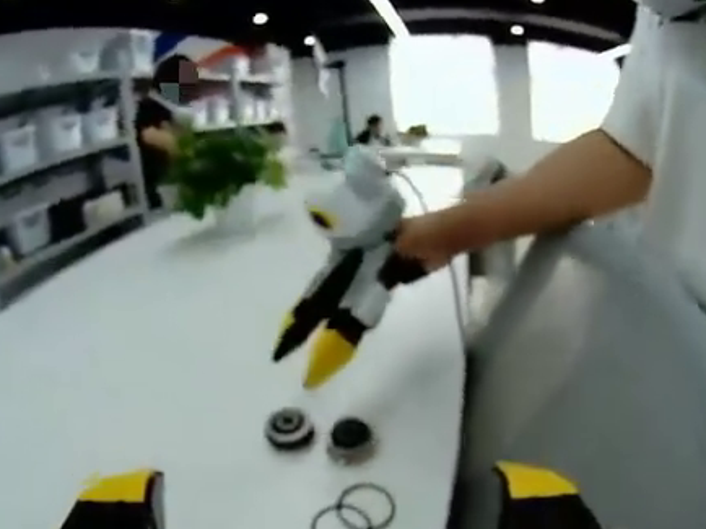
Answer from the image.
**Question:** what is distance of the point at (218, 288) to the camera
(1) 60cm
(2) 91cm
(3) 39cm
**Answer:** (1)

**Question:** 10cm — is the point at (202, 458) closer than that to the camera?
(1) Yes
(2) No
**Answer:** (2)

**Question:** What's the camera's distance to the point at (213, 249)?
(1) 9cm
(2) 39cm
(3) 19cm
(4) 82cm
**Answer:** (4)

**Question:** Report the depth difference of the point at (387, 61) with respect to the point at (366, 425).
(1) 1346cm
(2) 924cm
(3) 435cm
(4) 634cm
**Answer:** (3)

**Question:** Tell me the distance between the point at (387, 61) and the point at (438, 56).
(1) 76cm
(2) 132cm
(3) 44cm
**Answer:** (1)

